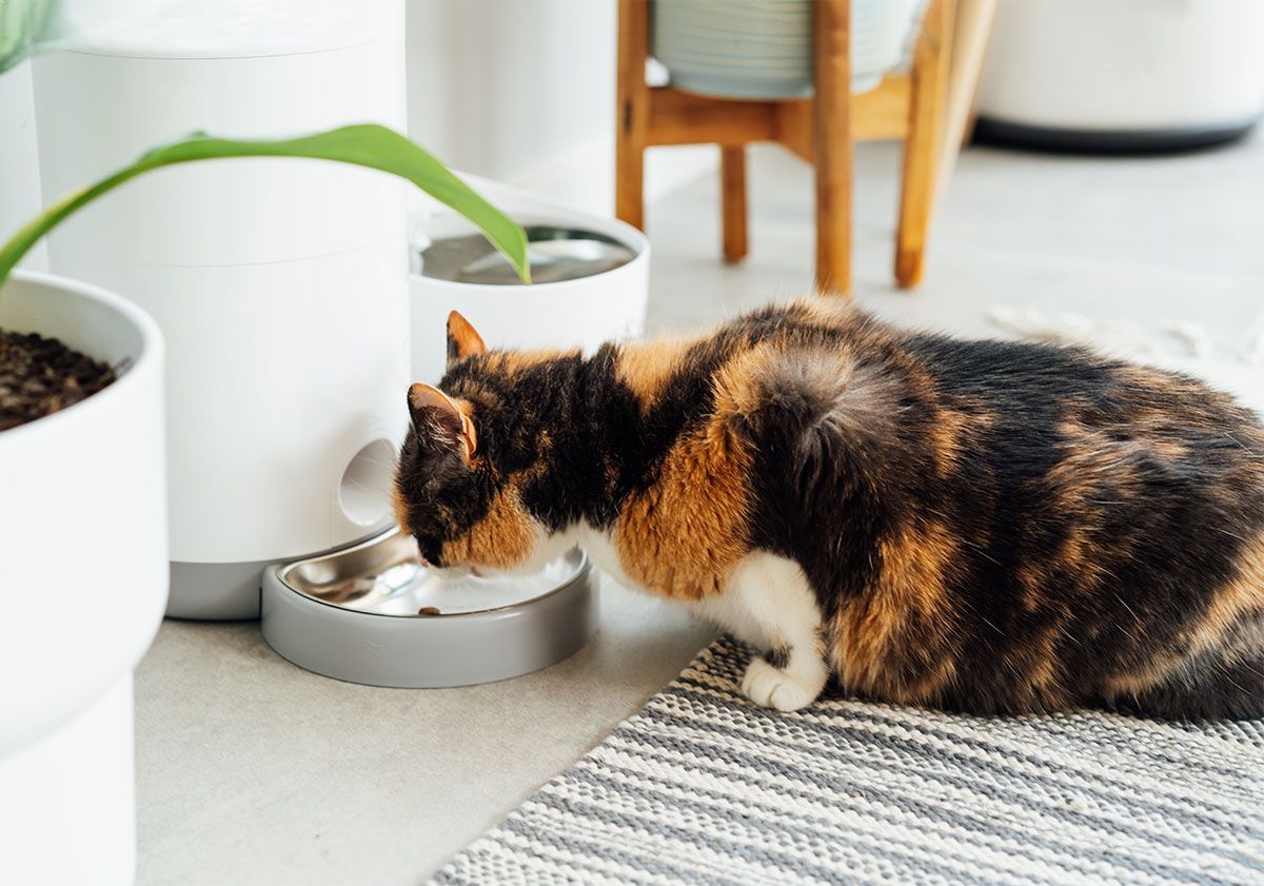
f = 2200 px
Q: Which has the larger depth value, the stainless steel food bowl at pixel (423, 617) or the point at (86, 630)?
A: The stainless steel food bowl at pixel (423, 617)
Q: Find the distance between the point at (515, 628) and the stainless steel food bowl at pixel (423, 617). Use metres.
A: Approx. 0.045 meters
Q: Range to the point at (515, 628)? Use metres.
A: Approx. 1.043 meters
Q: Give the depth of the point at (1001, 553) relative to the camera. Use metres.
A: Approx. 0.975 meters
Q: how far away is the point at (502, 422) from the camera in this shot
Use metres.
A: Approx. 1.005 meters
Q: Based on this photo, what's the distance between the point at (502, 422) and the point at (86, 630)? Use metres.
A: Approx. 0.275 meters
